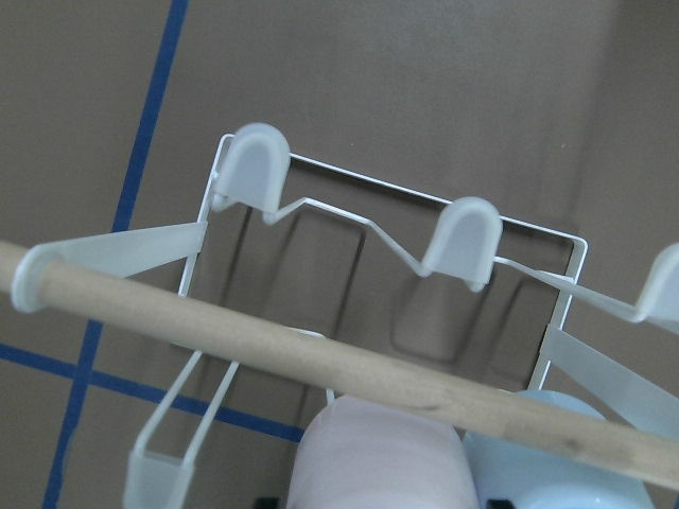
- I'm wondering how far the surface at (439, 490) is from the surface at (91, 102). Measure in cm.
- approx. 29.1 centimetres
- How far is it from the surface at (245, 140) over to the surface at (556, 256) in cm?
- approx. 22.9 centimetres
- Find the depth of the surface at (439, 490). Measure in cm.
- approx. 13.7 centimetres
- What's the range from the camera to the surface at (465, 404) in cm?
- approx. 13.5 centimetres
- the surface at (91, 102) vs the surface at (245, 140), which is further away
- the surface at (91, 102)
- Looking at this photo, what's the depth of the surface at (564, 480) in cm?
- approx. 15.8 centimetres
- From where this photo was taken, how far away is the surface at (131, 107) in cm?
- approx. 30.1 centimetres
